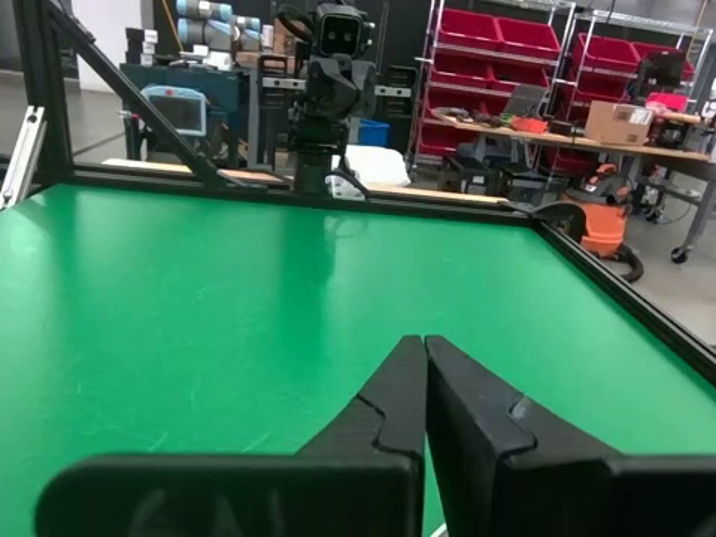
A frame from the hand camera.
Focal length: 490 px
Q1. How far away does pixel (618, 118) sit from the point where this was shot? I need it in metres.
A1. 2.729

Q2. Report the depth value at pixel (655, 378). I need it in metres.
A2. 0.406

Q3. Which object, pixel (669, 378) or pixel (648, 75), has more distance to the camera?
A3. pixel (648, 75)

Q4. Which is further into the scene, pixel (501, 36) or pixel (214, 299)?
A4. pixel (501, 36)

